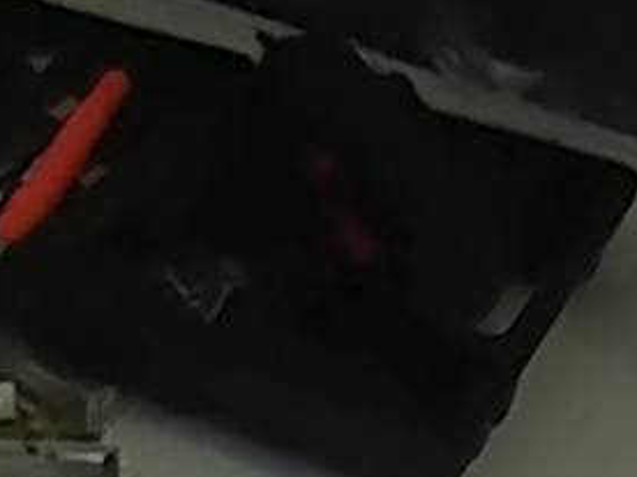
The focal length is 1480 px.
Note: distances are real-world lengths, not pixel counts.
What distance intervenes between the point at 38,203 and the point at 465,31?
250mm

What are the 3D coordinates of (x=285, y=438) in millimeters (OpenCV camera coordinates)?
(-11, 63, 466)

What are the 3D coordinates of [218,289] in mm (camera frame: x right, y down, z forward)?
(-36, 18, 530)

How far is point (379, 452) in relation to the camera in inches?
18.15

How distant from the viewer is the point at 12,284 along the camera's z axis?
51.2 centimetres

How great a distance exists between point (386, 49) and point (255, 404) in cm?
33.5

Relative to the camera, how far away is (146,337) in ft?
1.629

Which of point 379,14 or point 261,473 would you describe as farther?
point 379,14

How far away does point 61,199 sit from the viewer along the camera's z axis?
0.555 meters

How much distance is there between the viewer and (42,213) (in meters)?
0.543

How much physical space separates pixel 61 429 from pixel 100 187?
133 millimetres

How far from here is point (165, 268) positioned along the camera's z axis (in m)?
0.539

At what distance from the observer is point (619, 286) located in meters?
0.587

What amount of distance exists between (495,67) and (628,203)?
0.410ft

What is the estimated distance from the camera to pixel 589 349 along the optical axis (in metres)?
0.630

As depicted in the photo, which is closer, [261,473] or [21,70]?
[261,473]

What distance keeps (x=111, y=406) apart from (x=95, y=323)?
0.040 meters

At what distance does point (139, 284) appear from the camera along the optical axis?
529 millimetres

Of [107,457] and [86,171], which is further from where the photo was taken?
[86,171]

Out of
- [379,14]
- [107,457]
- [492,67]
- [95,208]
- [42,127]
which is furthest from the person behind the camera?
[379,14]

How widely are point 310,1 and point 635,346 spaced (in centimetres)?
30.9

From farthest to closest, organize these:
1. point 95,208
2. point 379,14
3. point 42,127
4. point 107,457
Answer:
point 379,14 > point 42,127 > point 95,208 > point 107,457

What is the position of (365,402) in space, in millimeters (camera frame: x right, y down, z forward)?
(15, 52, 469)
